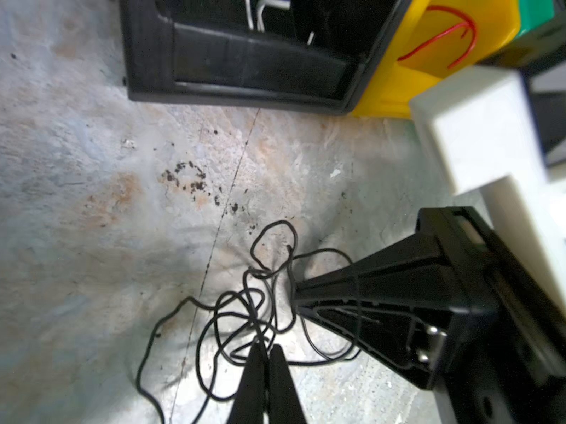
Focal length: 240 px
distance camera the spot at pixel [427, 219]
Answer in centimeters.
Answer: 14.2
Camera distance of the spot at pixel [241, 236] in centimeters?
Answer: 13.4
I'd like to know which is nearer the camera: the spot at pixel [394, 94] or the spot at pixel [438, 112].
Answer: spot at pixel [438, 112]
Depth estimate for the spot at pixel [309, 314], please. Answer in centimeters.
Answer: 14.4
Need depth of the spot at pixel [177, 367] from the camera. Answer in centimeters.
Answer: 11.0
Work out how far the spot at pixel [291, 203] is from the camera's viewpoint. Answer in centimeters.
Answer: 15.6
